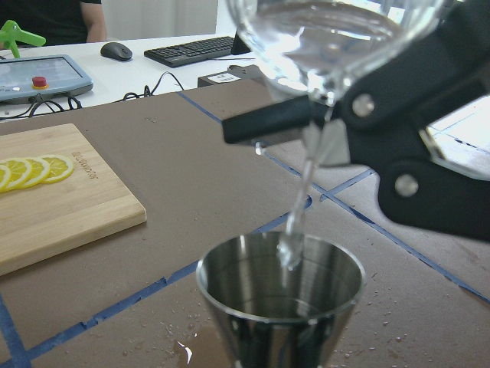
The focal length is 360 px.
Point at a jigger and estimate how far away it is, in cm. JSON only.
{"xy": [298, 330], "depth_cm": 15.8}
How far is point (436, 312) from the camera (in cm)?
36.4
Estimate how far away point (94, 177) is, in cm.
44.0
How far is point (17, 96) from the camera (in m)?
0.79
